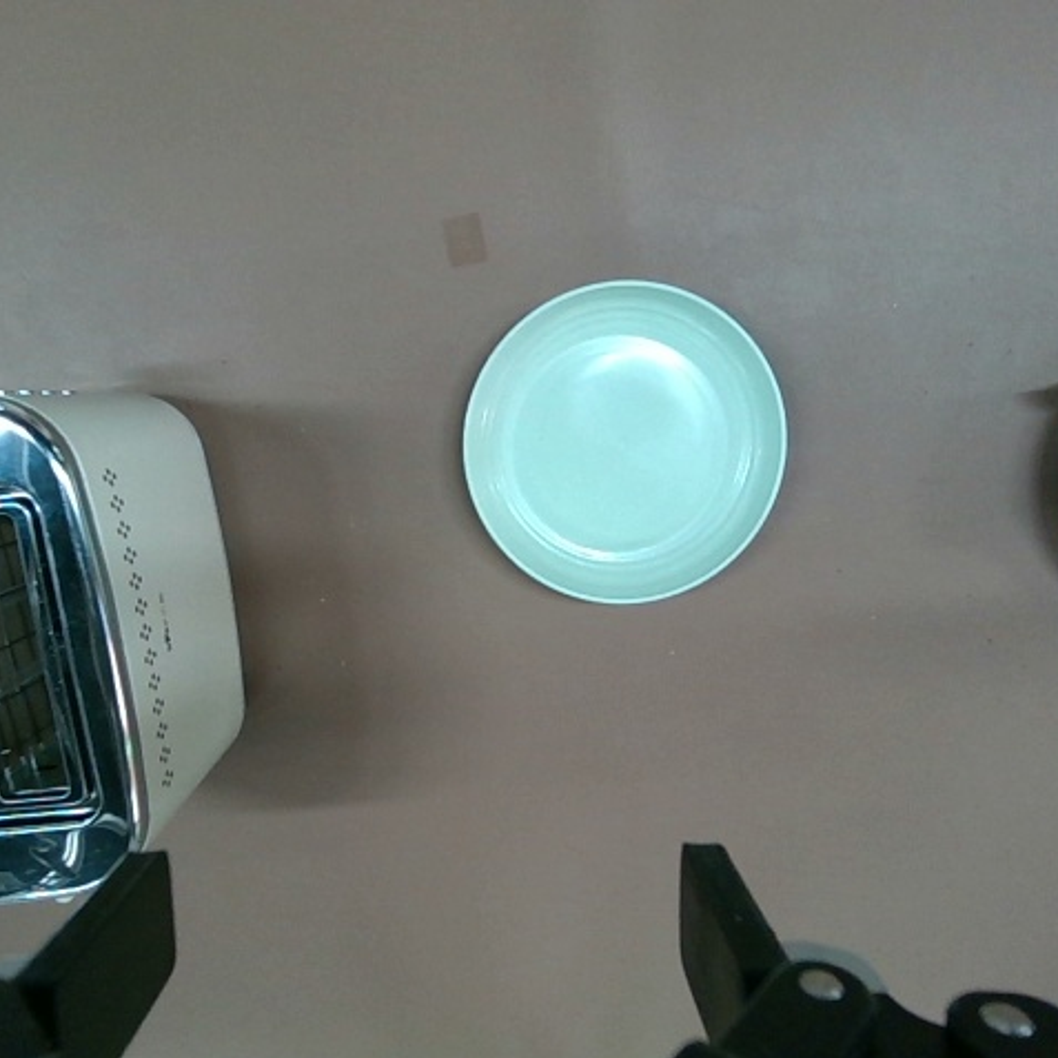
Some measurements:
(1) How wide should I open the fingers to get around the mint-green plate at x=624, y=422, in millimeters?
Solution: 199
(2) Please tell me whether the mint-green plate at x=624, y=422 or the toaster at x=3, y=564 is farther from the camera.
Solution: mint-green plate
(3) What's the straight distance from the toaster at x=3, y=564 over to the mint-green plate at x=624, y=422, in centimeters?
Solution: 35.6
